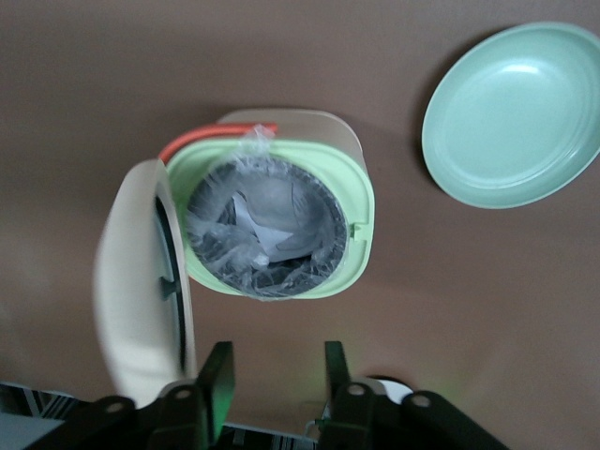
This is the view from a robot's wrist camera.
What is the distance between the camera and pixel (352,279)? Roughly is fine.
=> The camera is separated from pixel (352,279) by 337 mm.
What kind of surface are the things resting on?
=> They are resting on a plain, smooth brownish surface.
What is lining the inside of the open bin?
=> A clear plastic bag is lining the inside of the bin.
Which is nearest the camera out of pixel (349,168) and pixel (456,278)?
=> When pixel (349,168) and pixel (456,278) are compared by distance to the camera, the closer is pixel (349,168).
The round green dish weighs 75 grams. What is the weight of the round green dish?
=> The round green dish weighs 75 grams.
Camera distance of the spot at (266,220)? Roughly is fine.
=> The camera is separated from the spot at (266,220) by 307 mm.
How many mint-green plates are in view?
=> One plate.
